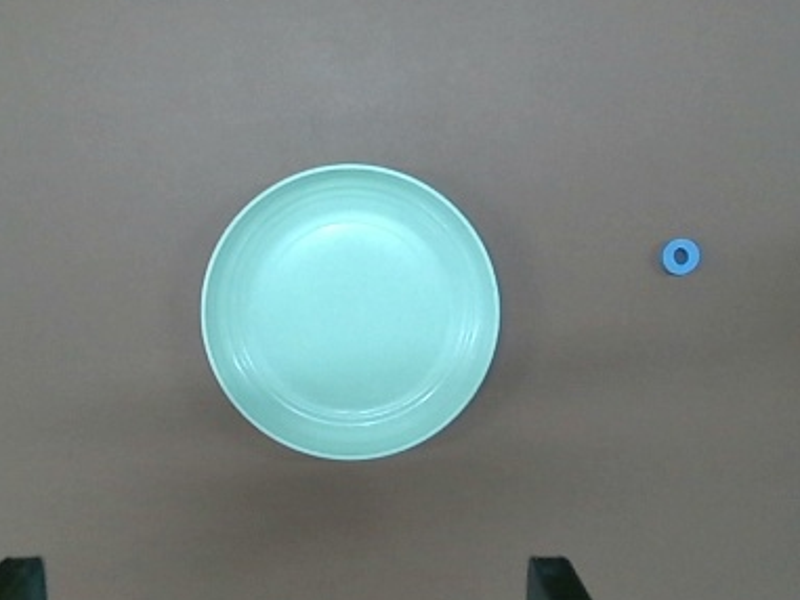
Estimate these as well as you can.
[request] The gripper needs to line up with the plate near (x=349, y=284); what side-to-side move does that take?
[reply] right by 1.6 centimetres
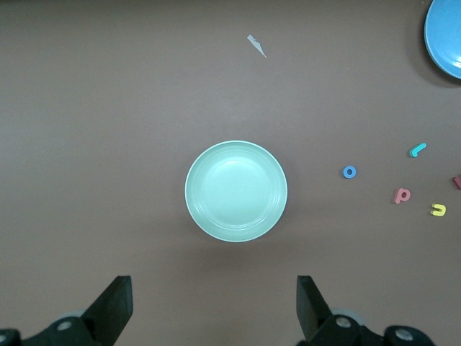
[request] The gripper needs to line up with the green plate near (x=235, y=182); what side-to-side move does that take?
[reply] right by 1.6 centimetres
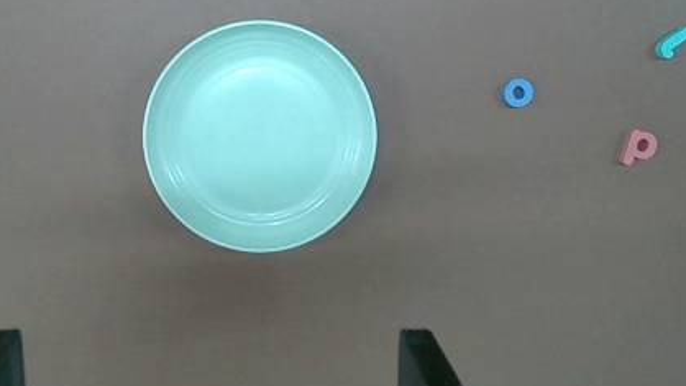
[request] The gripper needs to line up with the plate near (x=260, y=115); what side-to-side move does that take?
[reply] right by 1.6 centimetres
